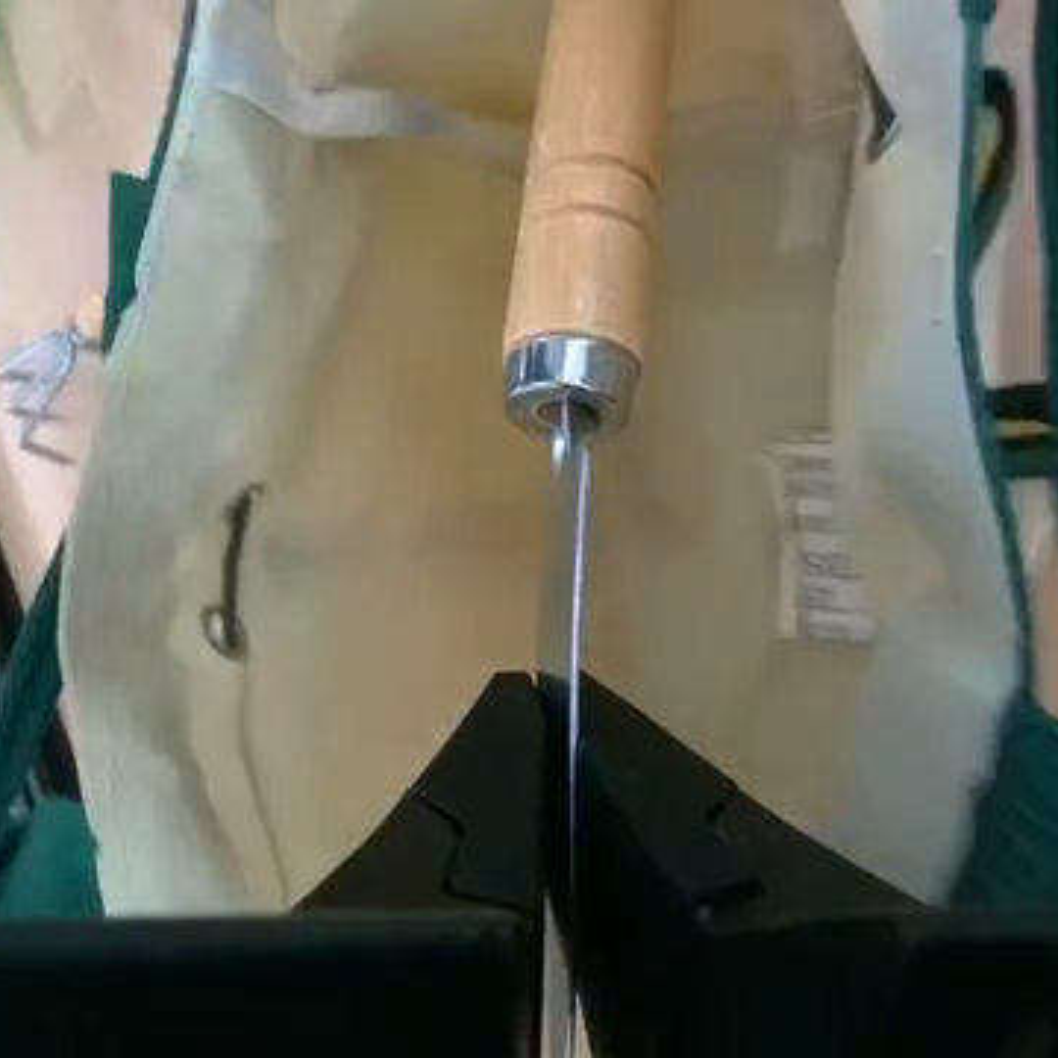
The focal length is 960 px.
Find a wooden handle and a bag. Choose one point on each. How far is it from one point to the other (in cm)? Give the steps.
Wooden handle: at (586, 236), depth ≈ 10.4 cm
Bag: at (271, 518), depth ≈ 17.6 cm
Offset in the image plane ≈ 5.5 cm
Depth offset = 17.6 - 10.4 = 7.2 cm
Distance = √(offset in the image plane² + depth offset²) = √(5.5² + 7.2²) = 9.1 cm
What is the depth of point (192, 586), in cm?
16.1
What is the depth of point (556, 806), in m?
0.087
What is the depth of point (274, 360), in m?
0.170
